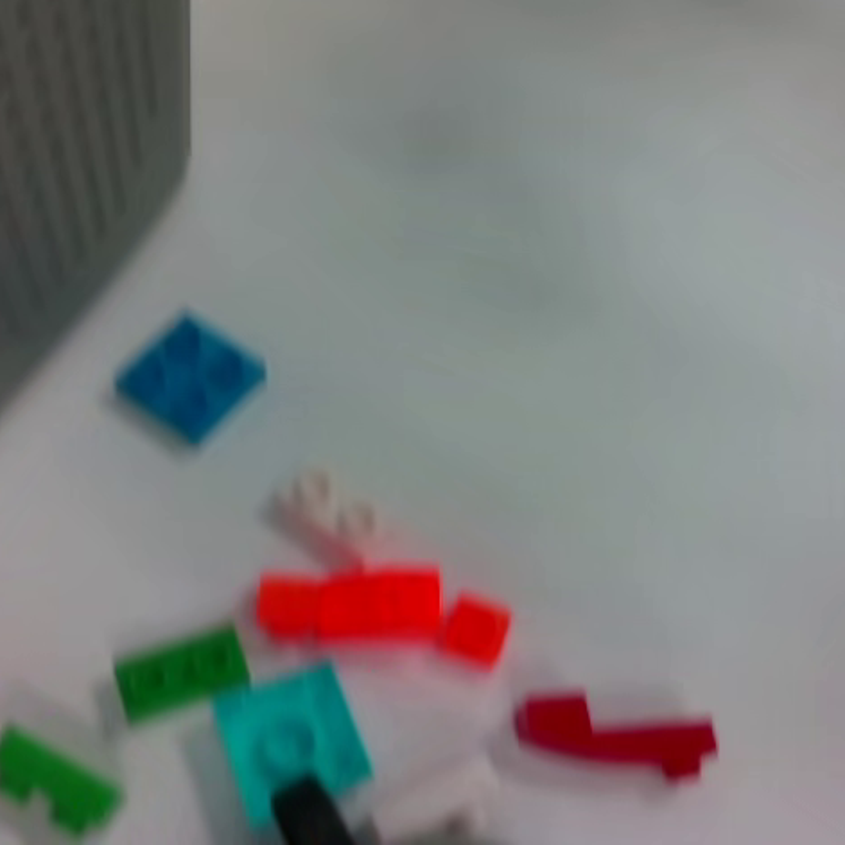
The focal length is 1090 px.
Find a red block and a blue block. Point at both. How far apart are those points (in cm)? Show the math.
Red block: at (478, 628), depth ≈ 28.7 cm
Blue block: at (194, 374), depth ≈ 31.4 cm
Offset in the image plane ≈ 10.5 cm
Depth offset = 31.4 − 28.7 = 2.7 cm
Distance = √(offset in the image plane² + depth offset²) = √(10.5² + 2.7²) = 10.8 cm
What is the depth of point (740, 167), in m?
0.392
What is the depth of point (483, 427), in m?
0.328
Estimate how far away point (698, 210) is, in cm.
38.0
